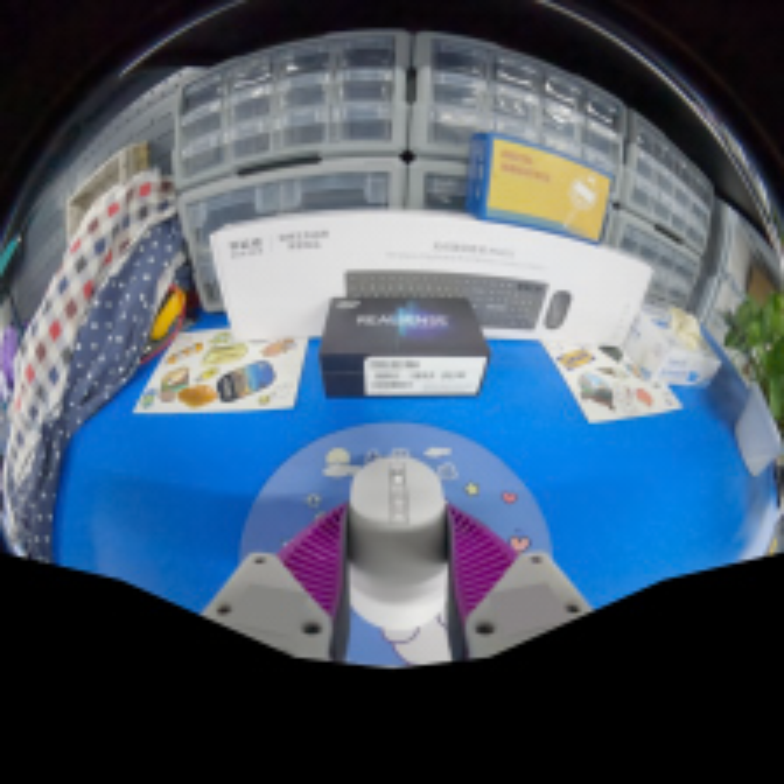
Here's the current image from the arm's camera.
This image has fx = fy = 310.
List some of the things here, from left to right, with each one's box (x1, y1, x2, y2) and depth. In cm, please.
1. sticker sheet: [133, 329, 308, 413]; 29.9 cm
2. clear plastic drawer cabinet: [178, 158, 406, 312]; 27.2 cm
3. white keyboard box: [210, 210, 651, 346]; 28.2 cm
4. round blue mat: [238, 424, 553, 665]; 21.5 cm
5. black RealSense box: [318, 298, 490, 399]; 24.9 cm
6. clear plastic drawer cabinet: [406, 158, 469, 214]; 27.5 cm
7. blue and yellow box: [466, 133, 612, 242]; 21.4 cm
8. sticker sheet: [542, 343, 682, 424]; 29.6 cm

